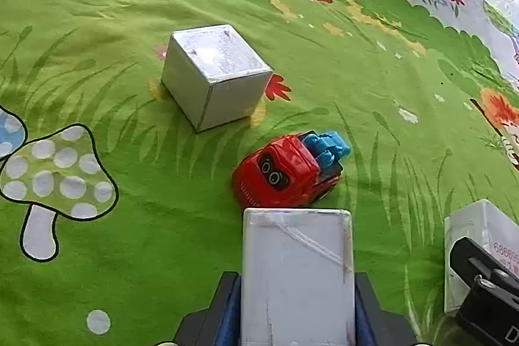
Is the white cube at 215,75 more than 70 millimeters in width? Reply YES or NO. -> NO
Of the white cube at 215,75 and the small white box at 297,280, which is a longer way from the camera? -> The white cube is more distant.
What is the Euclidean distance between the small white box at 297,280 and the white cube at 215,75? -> approx 4.2 inches
